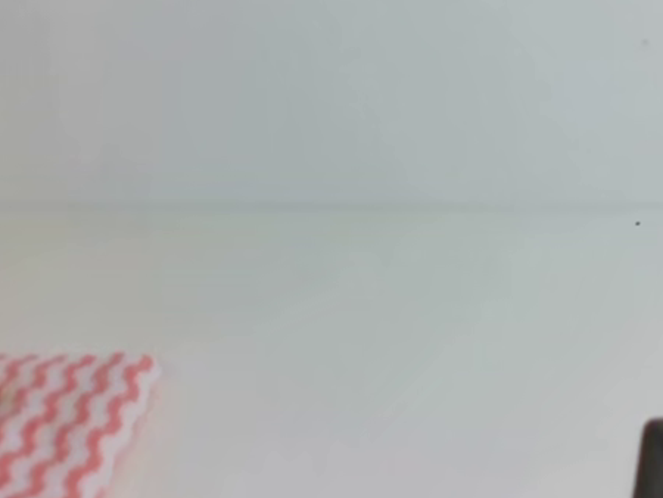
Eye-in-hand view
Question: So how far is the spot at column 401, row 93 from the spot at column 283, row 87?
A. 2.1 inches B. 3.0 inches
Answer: B

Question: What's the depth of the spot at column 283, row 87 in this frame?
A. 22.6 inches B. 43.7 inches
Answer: A

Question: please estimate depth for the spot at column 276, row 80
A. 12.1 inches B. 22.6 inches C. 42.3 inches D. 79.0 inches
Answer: B

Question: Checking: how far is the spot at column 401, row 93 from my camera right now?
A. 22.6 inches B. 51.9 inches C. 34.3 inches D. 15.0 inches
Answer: A

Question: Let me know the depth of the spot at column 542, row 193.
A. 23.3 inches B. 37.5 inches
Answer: A

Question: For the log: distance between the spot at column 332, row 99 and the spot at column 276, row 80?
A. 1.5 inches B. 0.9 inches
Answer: A

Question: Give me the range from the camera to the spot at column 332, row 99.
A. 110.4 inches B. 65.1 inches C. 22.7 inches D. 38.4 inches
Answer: C

